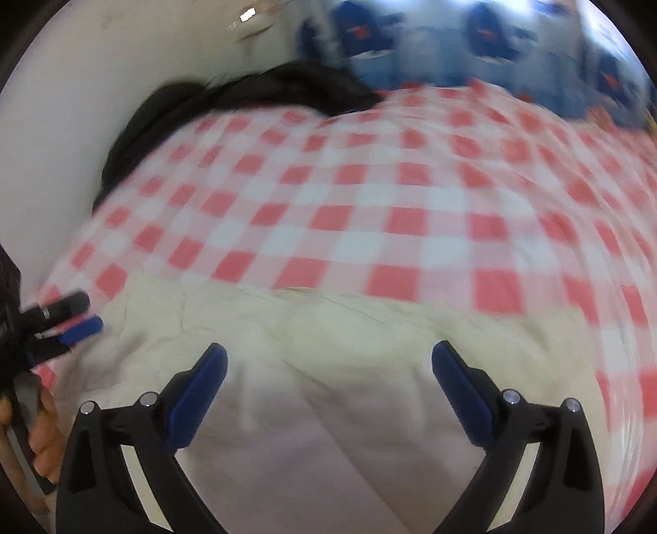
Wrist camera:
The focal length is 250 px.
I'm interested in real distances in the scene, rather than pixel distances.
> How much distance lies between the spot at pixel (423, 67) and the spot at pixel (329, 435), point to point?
Around 86.9 cm.
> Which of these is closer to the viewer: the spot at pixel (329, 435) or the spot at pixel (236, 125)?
the spot at pixel (329, 435)
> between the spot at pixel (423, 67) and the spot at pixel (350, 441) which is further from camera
The spot at pixel (423, 67) is farther.
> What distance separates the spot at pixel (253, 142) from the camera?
I'd estimate 46.0 cm.
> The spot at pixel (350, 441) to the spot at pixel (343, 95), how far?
About 70.5 cm.
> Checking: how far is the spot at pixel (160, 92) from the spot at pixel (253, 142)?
Estimated: 37.7 cm.
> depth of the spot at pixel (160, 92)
43.5 cm or so.
